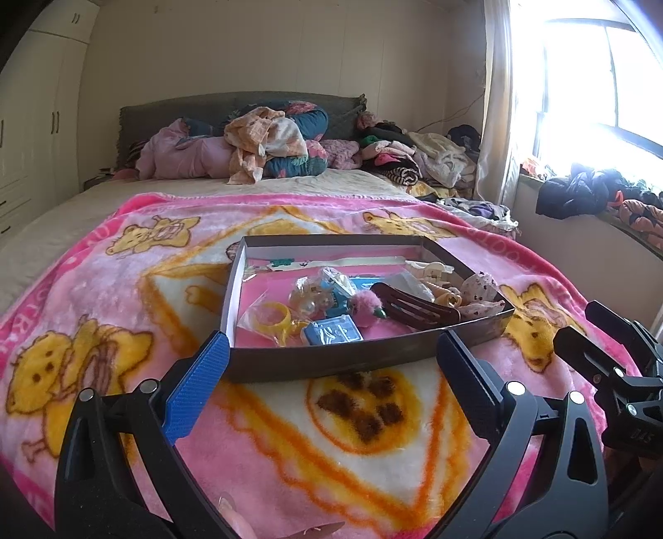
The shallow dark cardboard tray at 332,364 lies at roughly 0.19m from the camera.
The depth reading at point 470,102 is 1.66m.
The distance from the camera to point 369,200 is 0.80m.
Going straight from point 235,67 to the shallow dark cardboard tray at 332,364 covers 2.44m.
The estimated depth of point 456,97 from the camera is 1.86m.
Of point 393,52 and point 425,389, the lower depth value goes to point 425,389.
